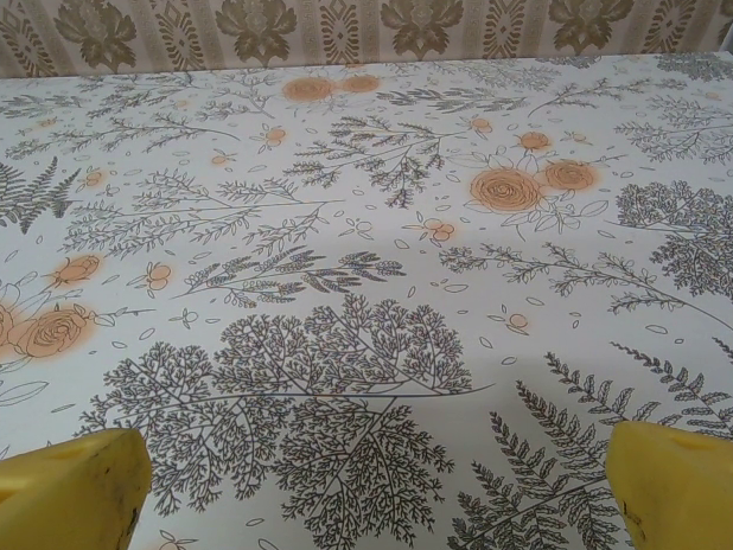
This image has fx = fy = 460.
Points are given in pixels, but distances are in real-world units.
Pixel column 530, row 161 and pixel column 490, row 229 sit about 6.9 centimeters from each other.
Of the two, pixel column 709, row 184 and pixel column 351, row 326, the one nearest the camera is pixel column 351, row 326.
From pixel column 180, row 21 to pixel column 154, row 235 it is 24.4 centimeters.
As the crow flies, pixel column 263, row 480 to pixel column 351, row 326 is 7.2 centimeters.
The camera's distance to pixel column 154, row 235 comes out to 25.4 centimeters.
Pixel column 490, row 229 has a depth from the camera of 24.4 centimeters.
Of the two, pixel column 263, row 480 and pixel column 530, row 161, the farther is pixel column 530, row 161.
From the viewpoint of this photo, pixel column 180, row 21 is 39.3 centimeters away.
